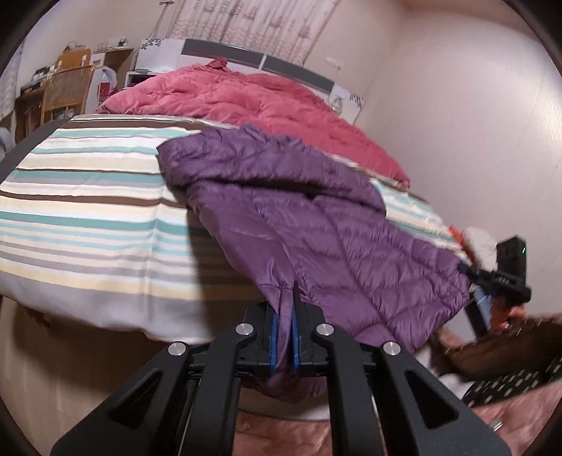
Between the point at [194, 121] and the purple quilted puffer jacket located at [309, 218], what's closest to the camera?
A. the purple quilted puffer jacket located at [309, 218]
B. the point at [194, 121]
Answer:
A. the purple quilted puffer jacket located at [309, 218]
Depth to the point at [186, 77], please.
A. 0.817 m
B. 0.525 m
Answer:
A. 0.817 m
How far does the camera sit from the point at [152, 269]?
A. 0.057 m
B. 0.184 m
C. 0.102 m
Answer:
B. 0.184 m
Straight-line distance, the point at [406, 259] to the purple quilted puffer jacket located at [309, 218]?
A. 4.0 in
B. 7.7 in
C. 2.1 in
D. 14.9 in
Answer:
B. 7.7 in
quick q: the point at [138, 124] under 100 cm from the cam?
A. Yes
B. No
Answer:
A. Yes
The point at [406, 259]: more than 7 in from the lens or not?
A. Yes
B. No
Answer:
A. Yes
